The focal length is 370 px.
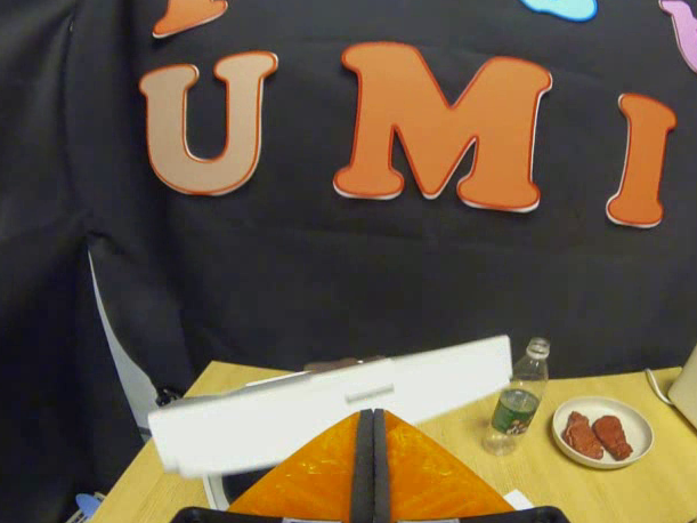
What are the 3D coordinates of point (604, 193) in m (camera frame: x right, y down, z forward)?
(0.478, -0.148, 0.552)

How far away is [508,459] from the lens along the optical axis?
0.445m

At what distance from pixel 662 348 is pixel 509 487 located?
1.973 feet

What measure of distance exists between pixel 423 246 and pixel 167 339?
73.0 cm

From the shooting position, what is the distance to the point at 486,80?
1.709ft

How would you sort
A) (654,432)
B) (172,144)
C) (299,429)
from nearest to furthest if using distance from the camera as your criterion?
(299,429), (654,432), (172,144)

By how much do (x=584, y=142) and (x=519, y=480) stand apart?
0.651 metres

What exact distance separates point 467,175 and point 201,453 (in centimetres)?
58.8

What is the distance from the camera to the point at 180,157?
65.9 centimetres

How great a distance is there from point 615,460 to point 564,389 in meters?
0.239

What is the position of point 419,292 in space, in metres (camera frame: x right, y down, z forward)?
(0.133, 0.067, 0.674)

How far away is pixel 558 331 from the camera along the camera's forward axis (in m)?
0.653

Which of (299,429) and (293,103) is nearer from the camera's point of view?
(299,429)

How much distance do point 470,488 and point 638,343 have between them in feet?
2.791

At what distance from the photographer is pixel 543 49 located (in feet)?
1.583

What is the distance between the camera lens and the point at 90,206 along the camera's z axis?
0.728 metres

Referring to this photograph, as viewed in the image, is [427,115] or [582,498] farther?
[427,115]

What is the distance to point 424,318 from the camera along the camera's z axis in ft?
2.262

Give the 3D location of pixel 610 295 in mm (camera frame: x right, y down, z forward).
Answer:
(541, 78, 610)

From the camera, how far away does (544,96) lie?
0.514 metres

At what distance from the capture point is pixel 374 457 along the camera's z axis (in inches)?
3.98

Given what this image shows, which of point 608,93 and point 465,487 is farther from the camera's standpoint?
point 608,93

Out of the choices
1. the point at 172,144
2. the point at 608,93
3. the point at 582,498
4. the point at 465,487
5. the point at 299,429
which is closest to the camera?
the point at 465,487
